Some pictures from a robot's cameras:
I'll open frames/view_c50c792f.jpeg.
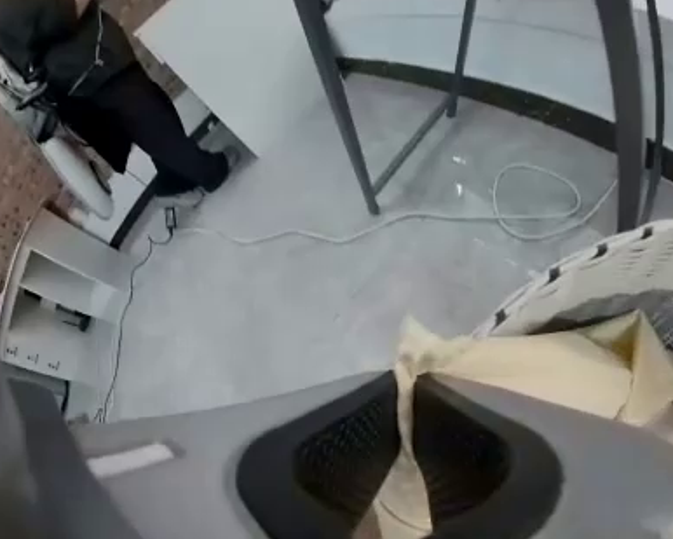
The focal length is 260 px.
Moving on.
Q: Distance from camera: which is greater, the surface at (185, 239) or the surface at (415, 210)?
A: The farther one is the surface at (185, 239).
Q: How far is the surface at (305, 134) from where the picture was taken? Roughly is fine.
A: Depth: 110 cm.
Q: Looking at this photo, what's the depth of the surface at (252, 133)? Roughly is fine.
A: That's 115 cm.
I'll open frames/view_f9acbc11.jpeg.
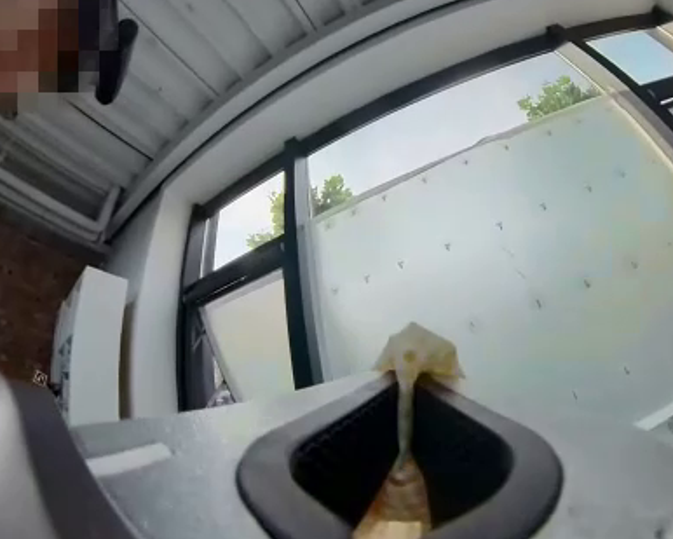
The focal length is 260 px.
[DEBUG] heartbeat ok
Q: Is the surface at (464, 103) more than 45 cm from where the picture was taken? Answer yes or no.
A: Yes
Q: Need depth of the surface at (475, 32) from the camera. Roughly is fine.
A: The camera is 89 cm from the surface at (475, 32).
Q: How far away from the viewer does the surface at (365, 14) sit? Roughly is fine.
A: That's 96 cm.
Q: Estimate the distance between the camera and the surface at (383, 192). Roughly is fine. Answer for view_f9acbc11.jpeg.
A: 113 cm.
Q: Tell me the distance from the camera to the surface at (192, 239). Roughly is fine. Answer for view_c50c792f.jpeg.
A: I'd say 126 cm.
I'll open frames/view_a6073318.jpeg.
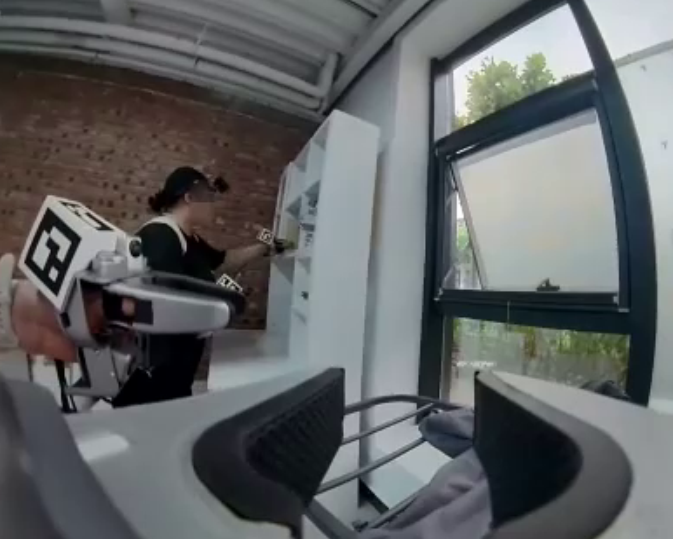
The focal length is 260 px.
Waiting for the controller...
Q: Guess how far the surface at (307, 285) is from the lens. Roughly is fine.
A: Maybe 114 cm.
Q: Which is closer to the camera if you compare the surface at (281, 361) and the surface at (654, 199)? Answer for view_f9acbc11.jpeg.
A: The surface at (654, 199) is nearer the lens.
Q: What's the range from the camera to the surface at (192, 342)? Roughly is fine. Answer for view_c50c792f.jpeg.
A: It's 99 cm away.
